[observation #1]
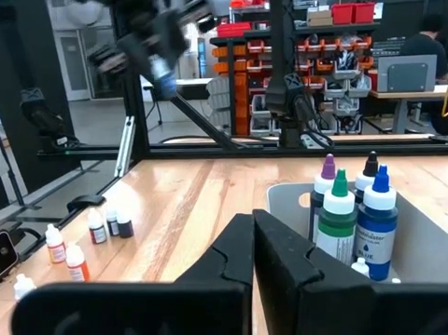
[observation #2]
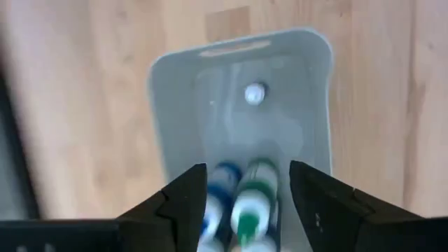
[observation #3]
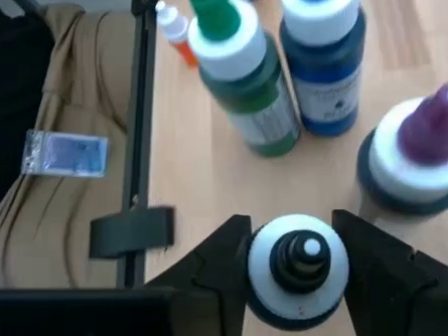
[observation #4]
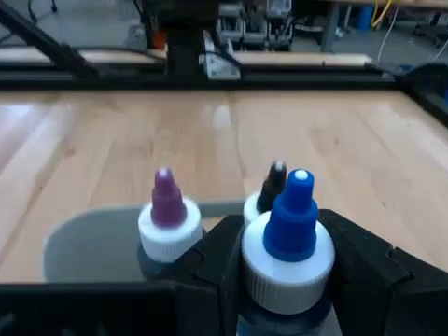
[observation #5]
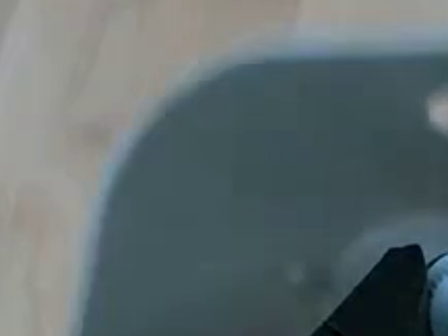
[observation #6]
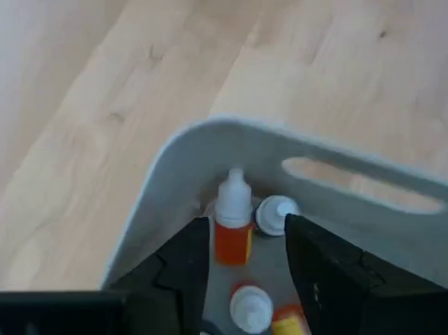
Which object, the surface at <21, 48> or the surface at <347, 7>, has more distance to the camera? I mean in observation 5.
The surface at <21, 48>.
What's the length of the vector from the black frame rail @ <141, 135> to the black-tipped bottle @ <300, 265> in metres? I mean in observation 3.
0.187 m.
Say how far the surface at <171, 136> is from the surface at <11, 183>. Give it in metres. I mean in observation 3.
0.396 m.
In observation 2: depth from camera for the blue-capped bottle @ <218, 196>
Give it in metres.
0.197 m.
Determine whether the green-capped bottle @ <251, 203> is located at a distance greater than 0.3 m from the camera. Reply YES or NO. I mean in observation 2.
NO.
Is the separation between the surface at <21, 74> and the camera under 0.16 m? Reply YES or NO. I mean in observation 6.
NO.
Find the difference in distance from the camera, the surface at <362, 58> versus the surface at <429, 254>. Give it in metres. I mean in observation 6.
0.050 m.
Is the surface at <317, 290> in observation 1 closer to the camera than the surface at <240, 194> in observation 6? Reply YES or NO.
YES.
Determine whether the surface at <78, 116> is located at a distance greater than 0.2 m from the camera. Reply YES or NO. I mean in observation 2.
YES.
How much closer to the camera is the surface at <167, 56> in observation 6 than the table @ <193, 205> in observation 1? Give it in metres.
0.288 m.
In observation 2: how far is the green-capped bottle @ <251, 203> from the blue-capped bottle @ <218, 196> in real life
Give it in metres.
0.032 m.
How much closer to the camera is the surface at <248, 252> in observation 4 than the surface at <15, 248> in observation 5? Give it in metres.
0.126 m.
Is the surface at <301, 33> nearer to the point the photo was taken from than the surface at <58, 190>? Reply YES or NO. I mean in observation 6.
NO.
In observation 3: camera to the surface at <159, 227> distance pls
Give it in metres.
0.202 m.
